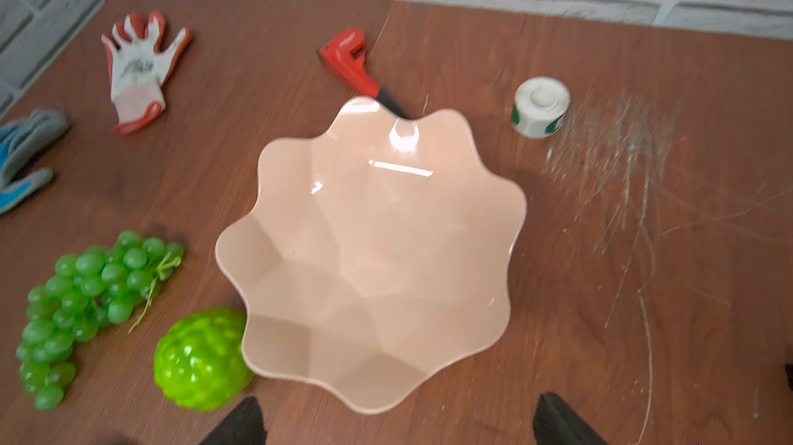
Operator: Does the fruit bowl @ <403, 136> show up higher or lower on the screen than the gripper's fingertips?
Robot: higher
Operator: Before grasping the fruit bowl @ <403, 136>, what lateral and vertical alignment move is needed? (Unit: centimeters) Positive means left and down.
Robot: -0.7, -0.7
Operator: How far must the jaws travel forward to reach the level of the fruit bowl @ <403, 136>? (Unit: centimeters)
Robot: 27.5
